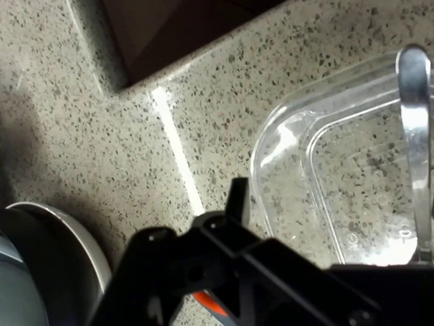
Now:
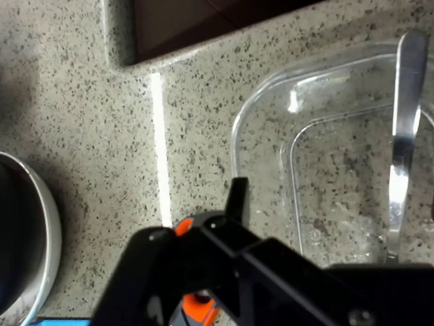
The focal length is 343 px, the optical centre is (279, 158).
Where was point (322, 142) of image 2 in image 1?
[341, 145]
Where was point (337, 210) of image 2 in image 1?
[370, 212]
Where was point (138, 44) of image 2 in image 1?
[126, 61]
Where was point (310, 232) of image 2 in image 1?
[346, 235]
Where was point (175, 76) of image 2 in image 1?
[174, 96]
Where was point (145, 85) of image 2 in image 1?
[145, 110]
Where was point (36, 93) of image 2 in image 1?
[40, 133]
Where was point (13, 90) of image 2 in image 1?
[17, 133]
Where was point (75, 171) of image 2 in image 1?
[103, 204]
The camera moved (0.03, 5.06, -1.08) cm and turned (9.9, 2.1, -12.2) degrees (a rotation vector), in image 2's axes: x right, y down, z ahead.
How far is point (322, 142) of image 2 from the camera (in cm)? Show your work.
In image 1: (341, 145)
Lens distortion: small
With the camera's turn undone = (341, 145) rotated by (-9.9, -2.1, 12.2) degrees = (324, 216)
Parallax in y = 216 − 142 = 74 px
Pixels from centre = 216 − 158 = 58 px
Depth = (focal length × move down − pixels from centre × move ahead) ÷ parallax = (343 × 5.06 − 58 × (-1.08)) ÷ 74 = (1735.58 − (-62.64)) ÷ 74 = 1798.22 ÷ 74 = 24.3 cm
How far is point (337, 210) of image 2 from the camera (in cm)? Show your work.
In image 1: (370, 212)
Lens distortion: small
With the camera's turn undone = (370, 212) rotated by (-9.9, -2.1, 12.2) degrees = (340, 292)
Parallax in y = 292 − 210 = 82 px
Pixels from centre = 292 − 158 = 134 px
Depth = (focal length × move down − pixels from centre × move ahead) ÷ parallax = (343 × 5.06 − 134 × (-1.08)) ÷ 82 = (1735.58 − (-144.72)) ÷ 82 = 1880.3 ÷ 82 = 22.9 cm
